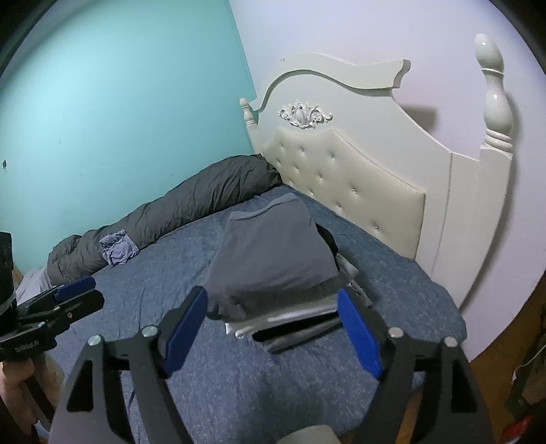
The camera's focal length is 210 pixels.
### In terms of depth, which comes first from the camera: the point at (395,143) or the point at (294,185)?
The point at (395,143).

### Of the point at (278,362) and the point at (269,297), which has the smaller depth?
The point at (269,297).

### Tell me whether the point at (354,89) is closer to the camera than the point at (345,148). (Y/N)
Y.

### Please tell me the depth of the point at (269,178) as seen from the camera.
1072 mm.

